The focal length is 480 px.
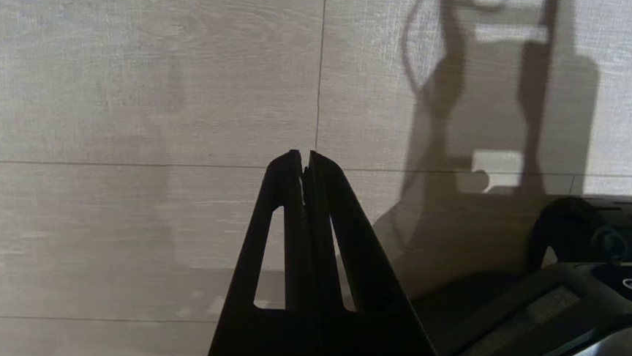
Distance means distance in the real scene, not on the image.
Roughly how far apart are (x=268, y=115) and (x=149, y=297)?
25.7 centimetres

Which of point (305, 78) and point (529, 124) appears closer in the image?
point (305, 78)

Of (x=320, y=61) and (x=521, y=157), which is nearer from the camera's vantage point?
(x=320, y=61)

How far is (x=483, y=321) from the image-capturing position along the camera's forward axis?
380 mm

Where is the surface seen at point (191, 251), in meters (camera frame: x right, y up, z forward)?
(-0.142, -0.083, 0.526)

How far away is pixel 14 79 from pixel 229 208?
0.256 meters

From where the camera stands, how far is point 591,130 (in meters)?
0.530

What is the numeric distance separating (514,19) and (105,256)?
494mm

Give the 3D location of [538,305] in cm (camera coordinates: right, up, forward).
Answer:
(15.7, -9.1, 35.6)

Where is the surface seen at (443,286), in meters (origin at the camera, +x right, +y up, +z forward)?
(0.148, -0.126, 0.573)

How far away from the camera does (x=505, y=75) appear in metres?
0.501

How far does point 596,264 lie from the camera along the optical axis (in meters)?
0.378

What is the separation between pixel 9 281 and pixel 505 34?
1.976 feet

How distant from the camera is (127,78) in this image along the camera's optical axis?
460mm

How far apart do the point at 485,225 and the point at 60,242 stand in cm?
47.9

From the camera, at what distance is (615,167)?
0.547 meters

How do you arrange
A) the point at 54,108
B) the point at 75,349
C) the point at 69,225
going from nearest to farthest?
the point at 54,108 → the point at 69,225 → the point at 75,349

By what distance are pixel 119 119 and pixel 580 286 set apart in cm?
42.5

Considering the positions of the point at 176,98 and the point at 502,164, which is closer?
the point at 176,98

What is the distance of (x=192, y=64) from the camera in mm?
463

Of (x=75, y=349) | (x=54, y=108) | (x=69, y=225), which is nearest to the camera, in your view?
(x=54, y=108)

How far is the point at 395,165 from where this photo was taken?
52.0 centimetres

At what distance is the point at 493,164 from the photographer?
20.91 inches
